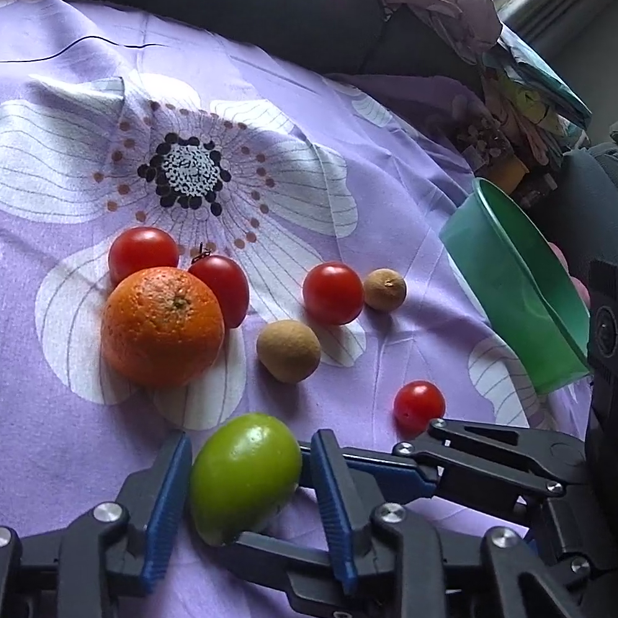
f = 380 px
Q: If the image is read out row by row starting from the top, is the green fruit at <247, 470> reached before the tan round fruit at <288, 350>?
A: no
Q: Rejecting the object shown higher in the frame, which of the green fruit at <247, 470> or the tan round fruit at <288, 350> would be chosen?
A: the green fruit
